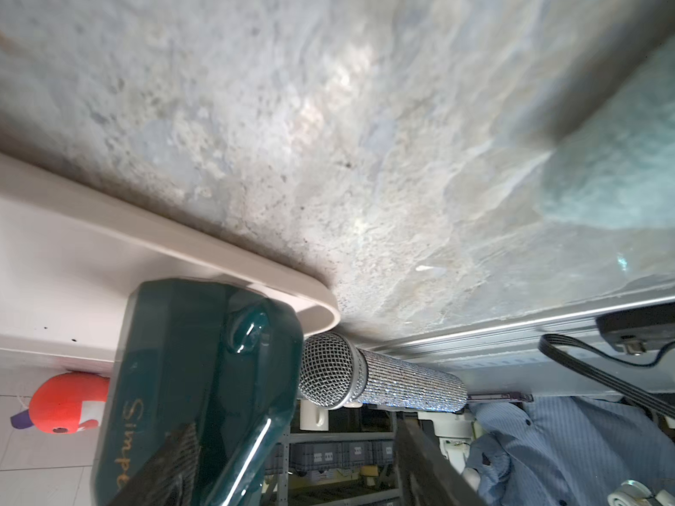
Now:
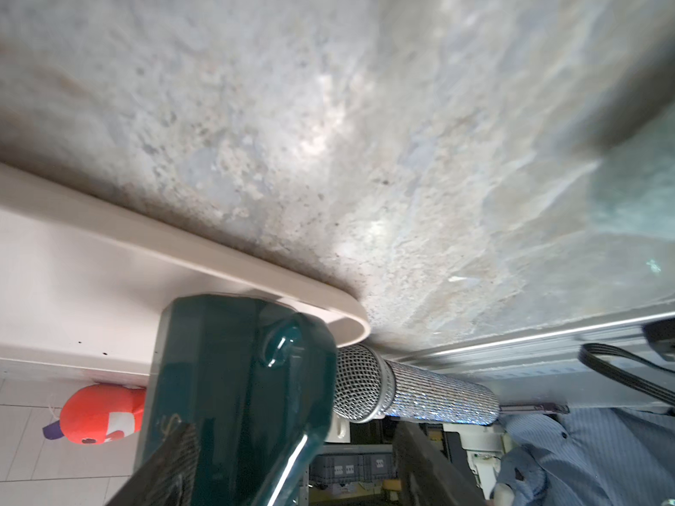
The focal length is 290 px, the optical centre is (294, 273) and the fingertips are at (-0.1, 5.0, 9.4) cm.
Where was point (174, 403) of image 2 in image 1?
[138, 390]
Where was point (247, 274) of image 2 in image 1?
[215, 258]
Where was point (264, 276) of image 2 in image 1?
[233, 260]
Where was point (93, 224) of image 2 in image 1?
[39, 198]
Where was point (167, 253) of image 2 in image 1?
[129, 234]
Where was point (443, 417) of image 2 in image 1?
[413, 404]
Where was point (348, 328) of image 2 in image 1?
[319, 316]
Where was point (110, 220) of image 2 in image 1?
[59, 194]
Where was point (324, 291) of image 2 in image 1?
[294, 278]
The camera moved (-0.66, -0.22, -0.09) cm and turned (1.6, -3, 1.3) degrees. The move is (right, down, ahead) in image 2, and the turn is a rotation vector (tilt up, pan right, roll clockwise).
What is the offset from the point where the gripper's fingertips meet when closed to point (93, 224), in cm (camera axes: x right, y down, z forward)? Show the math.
Match in image 1: (39, 198)
Lens distortion: small
Without the rotation = (39, 198) rotated by (-1.6, 3, -1.3) degrees = (65, 215)
Shift in x = 65 − 93 = -28 px
Pixels from centre = 65 − 294 = -229 px
Depth = (focal length × move right − pixels from centre × move ahead) ÷ shift = (290 × (-0.66) − (-229) × (-0.09)) ÷ (-28) = (-191.4 − 20.61) ÷ (-28) = -212.01 ÷ (-28) = 7.6 cm
Right of the camera = (x − centre x) × depth ÷ focal length = (93 − 294) × 7.6 ÷ 290 = -5.3 cm
Down from the camera = (y − centre y) × depth ÷ focal length = (224 − 273) × 7.6 ÷ 290 = -1.3 cm
From the fingertips = (right, down, depth) − fingertips = (-5.3, -1.3, 7.6) − (-0.1, 5.0, 9.4) = (-5.2, -6.3, -1.8) cm
Would closing now pinch that exact spot? no
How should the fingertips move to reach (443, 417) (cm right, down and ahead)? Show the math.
Match in image 1: (413, 404)
Lens distortion: small
Without the rotation = (413, 404) rotated by (-1.6, 3, -1.3) degrees = (436, 414)
Shift in x = 436 − 443 = -7 px, too small to triangulate
Estimated depth ≈ 25.8 cm
Right of the camera ≈ 13.3 cm
Down from the camera ≈ 11.9 cm
From the fingertips = (right, down, depth) − fingertips = (13.3, 11.9, 25.8) − (-0.1, 5.0, 9.4) = (13.4, 6.9, 16.4) cm
Would closing now pinch that exact spot? no
